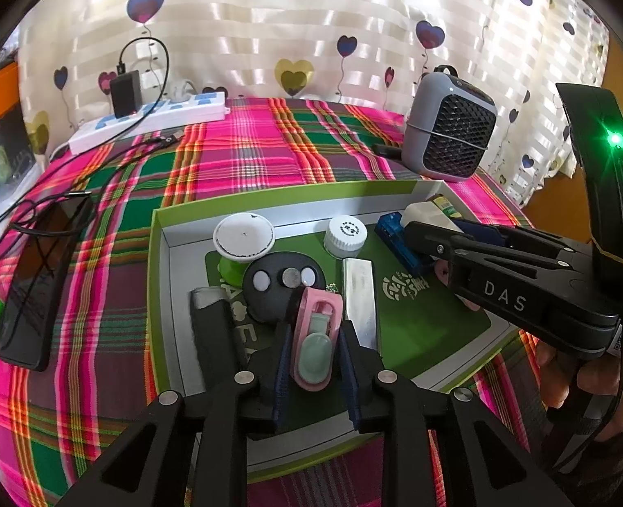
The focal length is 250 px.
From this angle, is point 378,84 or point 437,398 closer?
point 437,398

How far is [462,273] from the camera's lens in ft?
0.303

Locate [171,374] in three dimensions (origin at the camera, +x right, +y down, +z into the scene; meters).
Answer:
(-0.064, 0.054, 0.093)

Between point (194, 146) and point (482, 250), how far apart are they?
0.282 m

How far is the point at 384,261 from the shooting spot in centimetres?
17.9

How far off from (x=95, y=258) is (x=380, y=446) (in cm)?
22.5

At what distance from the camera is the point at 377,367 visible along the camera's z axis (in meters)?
0.082

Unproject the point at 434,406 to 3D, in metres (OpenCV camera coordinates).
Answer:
(0.039, 0.048, 0.063)

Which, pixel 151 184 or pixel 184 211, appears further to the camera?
pixel 151 184

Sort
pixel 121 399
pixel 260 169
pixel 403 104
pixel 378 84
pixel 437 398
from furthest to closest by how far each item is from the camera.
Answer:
1. pixel 403 104
2. pixel 378 84
3. pixel 260 169
4. pixel 121 399
5. pixel 437 398

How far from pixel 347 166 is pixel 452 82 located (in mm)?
154

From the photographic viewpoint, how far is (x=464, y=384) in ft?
0.411

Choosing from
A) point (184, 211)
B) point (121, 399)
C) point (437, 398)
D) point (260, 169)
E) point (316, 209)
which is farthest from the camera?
point (260, 169)

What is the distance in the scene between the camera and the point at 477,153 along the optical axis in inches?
9.68

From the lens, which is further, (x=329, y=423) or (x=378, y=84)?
(x=378, y=84)

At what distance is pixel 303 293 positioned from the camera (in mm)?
119

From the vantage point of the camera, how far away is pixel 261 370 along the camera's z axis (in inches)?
3.13

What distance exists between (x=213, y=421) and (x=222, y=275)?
9.9cm

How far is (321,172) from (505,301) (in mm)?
203

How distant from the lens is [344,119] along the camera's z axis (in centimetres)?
36.7

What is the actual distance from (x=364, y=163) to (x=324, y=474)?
0.901ft

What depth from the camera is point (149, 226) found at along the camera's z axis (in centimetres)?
16.4

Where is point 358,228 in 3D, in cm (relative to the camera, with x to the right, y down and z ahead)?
(3.2, -1.7, 16.8)
